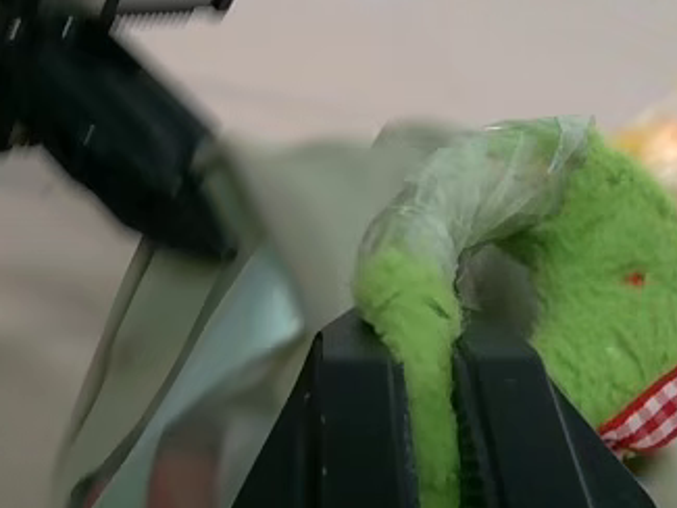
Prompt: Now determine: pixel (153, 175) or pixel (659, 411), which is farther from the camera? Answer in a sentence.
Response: My answer is pixel (153, 175).

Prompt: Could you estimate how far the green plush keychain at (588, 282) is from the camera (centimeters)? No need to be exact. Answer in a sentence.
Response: Its depth is about 11 centimeters.

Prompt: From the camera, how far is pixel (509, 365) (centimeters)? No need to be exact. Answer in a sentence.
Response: It's roughly 8 centimeters from the lens.

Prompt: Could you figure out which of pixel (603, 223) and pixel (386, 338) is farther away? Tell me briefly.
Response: Pixel (603, 223).

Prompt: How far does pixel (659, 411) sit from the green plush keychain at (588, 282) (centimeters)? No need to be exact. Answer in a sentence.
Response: It's about 2 centimeters.

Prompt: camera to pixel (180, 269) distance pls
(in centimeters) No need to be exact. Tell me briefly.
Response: Around 20 centimeters.

